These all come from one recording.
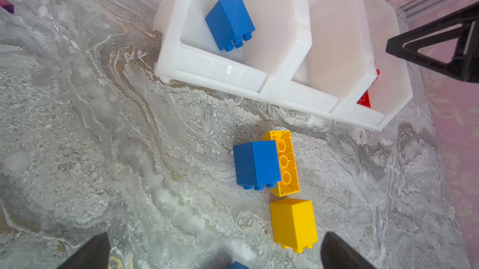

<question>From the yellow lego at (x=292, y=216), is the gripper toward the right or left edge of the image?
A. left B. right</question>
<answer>A. left</answer>
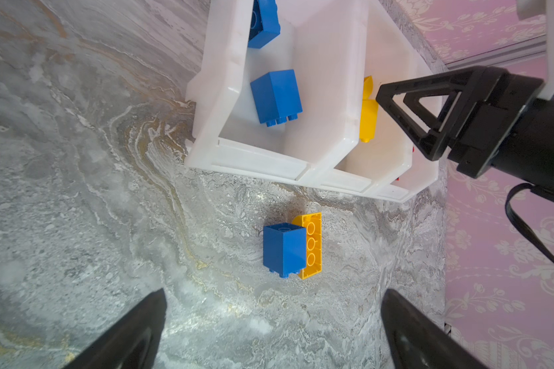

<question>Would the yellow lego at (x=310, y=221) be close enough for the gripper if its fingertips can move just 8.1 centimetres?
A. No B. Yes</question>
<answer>A. No</answer>
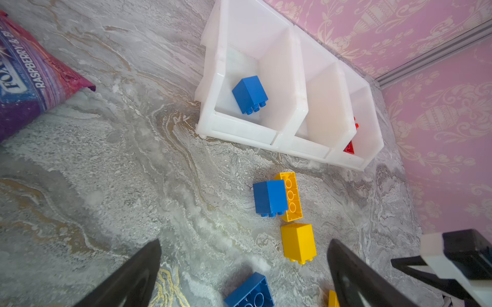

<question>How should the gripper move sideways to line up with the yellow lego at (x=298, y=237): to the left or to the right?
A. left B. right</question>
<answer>B. right</answer>
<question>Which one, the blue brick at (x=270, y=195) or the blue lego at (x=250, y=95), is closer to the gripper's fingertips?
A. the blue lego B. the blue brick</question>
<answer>B. the blue brick</answer>
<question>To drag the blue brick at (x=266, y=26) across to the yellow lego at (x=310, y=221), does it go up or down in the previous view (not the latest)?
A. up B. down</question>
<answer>B. down</answer>
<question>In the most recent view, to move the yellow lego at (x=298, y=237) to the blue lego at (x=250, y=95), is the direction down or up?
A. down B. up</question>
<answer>B. up</answer>
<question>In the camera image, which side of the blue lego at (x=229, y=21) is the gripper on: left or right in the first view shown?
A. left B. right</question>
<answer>A. left</answer>
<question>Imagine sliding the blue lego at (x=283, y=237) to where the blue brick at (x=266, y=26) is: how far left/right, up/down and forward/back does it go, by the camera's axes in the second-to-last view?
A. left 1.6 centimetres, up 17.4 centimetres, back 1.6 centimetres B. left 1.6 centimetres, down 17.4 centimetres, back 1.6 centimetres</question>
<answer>A. left 1.6 centimetres, up 17.4 centimetres, back 1.6 centimetres</answer>
